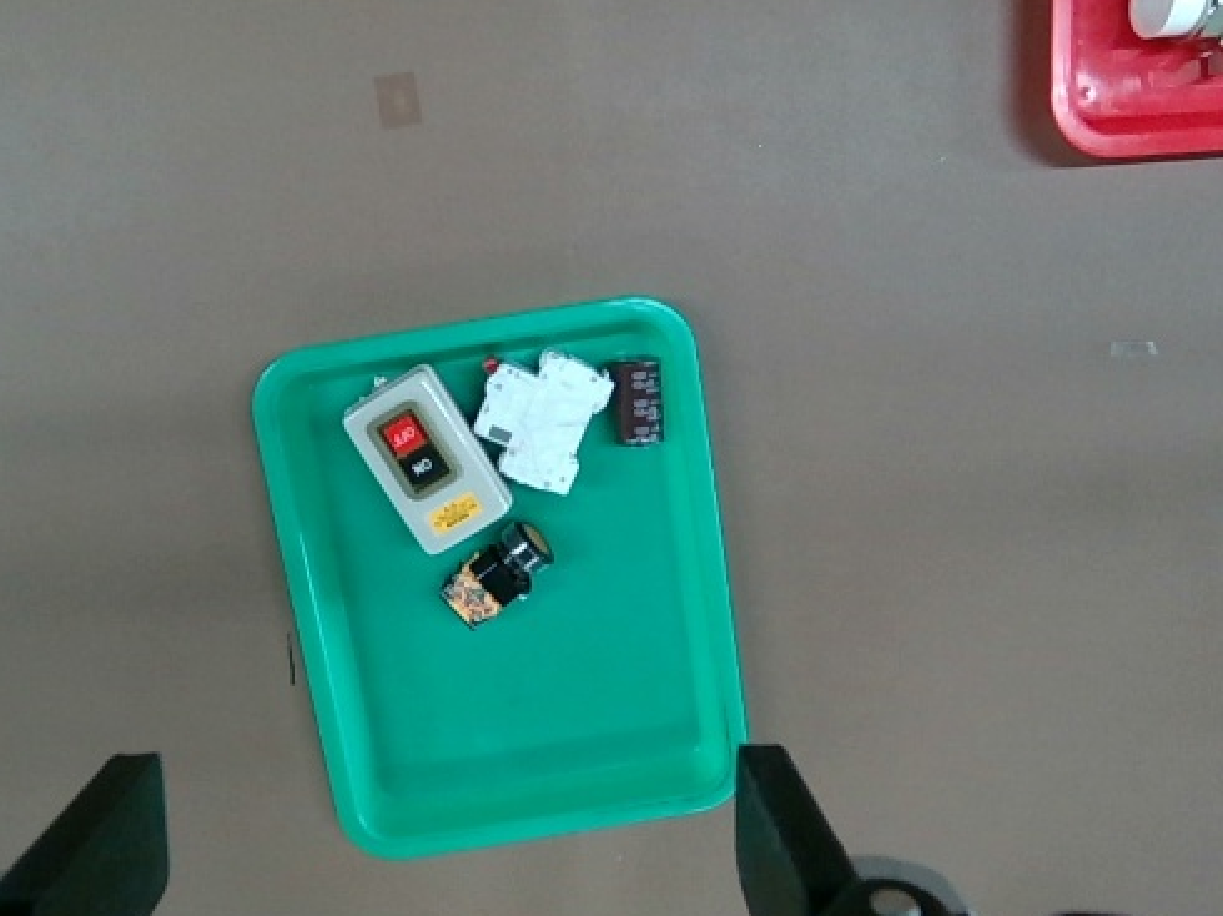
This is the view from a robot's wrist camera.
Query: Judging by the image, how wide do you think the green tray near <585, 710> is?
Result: Just about 26.5 cm.
